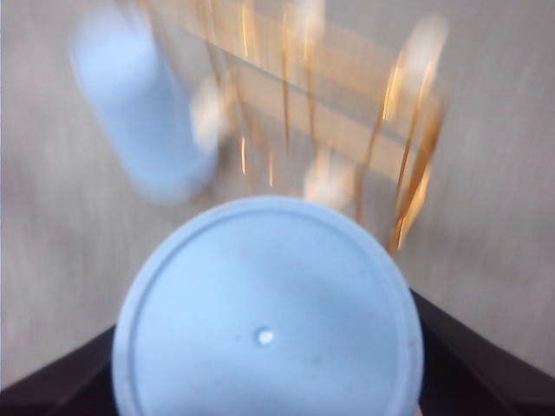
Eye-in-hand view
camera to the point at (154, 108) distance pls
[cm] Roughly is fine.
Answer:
27 cm.
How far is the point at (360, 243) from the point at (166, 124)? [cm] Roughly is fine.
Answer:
23 cm.
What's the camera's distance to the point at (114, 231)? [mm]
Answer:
372 mm.
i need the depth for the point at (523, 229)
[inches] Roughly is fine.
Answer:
13 in.
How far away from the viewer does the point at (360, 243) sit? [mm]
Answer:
81 mm.
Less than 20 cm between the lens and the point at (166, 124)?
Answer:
Nope.
